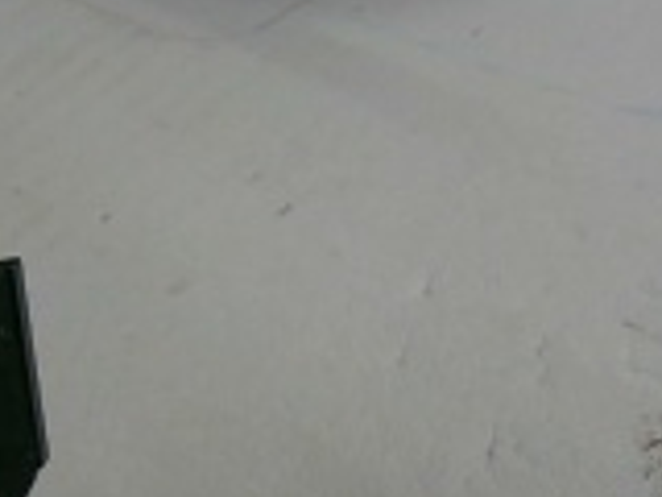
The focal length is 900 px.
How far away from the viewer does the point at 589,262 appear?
198 millimetres

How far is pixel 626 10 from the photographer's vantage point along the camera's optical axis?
10.43 inches

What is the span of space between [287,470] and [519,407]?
1.82 inches

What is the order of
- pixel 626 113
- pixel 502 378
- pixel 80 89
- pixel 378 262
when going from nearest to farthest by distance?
pixel 502 378, pixel 378 262, pixel 626 113, pixel 80 89

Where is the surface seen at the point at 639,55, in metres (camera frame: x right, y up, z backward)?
(0.086, 0.054, -0.249)

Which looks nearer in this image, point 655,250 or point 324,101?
point 655,250

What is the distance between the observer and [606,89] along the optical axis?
0.239m

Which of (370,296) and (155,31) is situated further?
(155,31)

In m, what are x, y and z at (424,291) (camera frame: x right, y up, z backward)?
(0.021, -0.010, -0.197)

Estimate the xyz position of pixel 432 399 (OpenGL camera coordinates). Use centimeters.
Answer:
(2.0, -3.0, -17.7)

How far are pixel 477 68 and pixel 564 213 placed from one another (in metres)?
0.061

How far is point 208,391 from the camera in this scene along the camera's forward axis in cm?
18.3

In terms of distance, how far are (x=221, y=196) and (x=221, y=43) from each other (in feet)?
0.223

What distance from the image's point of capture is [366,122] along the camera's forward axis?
23.9cm

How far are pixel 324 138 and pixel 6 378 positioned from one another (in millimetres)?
158

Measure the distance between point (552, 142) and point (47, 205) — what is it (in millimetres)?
128

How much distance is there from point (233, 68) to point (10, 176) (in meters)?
0.069

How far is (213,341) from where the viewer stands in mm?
192

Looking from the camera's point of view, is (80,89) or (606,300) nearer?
(606,300)

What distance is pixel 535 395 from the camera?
0.575 feet

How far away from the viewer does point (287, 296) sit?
0.655 feet

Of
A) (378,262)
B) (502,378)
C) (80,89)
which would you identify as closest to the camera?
(502,378)

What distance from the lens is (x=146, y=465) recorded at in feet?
0.568
